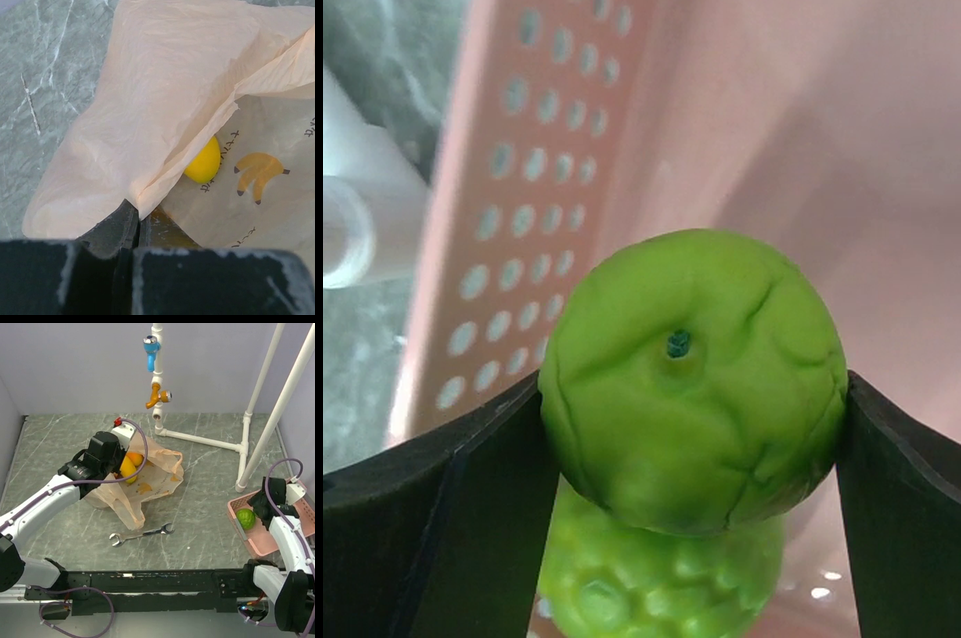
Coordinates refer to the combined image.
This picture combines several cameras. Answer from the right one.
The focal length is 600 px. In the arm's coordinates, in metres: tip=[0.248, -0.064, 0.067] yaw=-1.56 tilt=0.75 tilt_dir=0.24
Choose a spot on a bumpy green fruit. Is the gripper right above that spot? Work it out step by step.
Bumpy green fruit: pixel (658, 583)
Where the gripper would land: (699, 378)
Gap right in the image ≈ -0.008 m
Gap up in the image ≈ -0.049 m
Image right, in the arm's axes = (cos(yaw), sin(yaw)) = (cos(-1.56), sin(-1.56)) = (0.011, -1.000)
Image up, in the arm's axes = (-sin(yaw), cos(yaw)) = (1.000, 0.011)
Move = gap right × image right + gap up × image up = -0.008 × (0.011, -1.000) + (-0.049) × (1.000, 0.011) = (-0.049, 0.007) m
New position = tip + move = (0.248, -0.064) + (-0.049, 0.007) = (0.199, -0.057) m
Distance to move = √((-0.049)² + 0.007²) = 0.049 m
Lined up (within 0.02 m)? 0.049 ≥ 0.02, so no
